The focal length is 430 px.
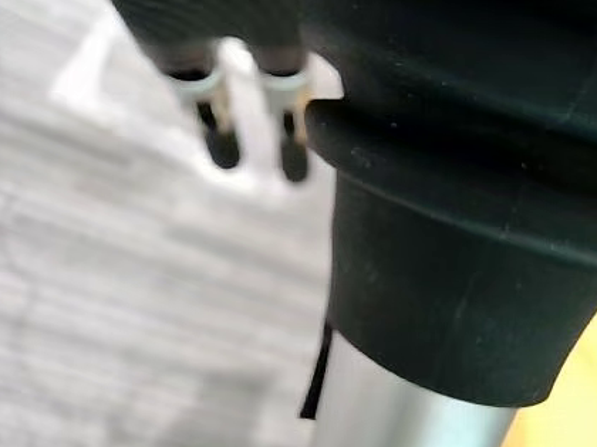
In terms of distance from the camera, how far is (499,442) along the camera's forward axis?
0.241ft

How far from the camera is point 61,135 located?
63.3 cm

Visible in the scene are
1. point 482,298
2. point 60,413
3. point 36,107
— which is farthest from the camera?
point 36,107

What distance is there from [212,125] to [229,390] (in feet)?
1.462

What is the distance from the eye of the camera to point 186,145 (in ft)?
2.296

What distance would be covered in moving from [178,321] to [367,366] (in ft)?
1.719

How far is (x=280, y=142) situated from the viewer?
6.54 inches

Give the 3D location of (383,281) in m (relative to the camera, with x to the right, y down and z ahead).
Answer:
(0.013, 0.009, 0.065)

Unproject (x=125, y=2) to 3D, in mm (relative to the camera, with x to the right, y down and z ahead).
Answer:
(-36, -46, 96)

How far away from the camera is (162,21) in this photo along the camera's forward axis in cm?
10.1

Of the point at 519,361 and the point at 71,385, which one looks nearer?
the point at 519,361

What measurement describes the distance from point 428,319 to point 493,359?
0.038ft

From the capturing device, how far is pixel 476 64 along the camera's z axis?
0.164 ft

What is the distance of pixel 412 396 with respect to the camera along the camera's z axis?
0.215 feet

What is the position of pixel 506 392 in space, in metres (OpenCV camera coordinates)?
(0.033, 0.027, 0.065)

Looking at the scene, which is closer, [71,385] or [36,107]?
[71,385]

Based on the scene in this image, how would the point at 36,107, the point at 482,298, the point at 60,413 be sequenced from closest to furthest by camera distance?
the point at 482,298 → the point at 60,413 → the point at 36,107

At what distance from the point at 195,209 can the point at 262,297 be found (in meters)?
0.167

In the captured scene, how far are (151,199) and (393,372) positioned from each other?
2.001 ft

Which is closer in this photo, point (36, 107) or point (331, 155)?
point (331, 155)

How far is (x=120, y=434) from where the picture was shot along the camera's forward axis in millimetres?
468

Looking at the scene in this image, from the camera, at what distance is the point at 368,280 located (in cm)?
6.7
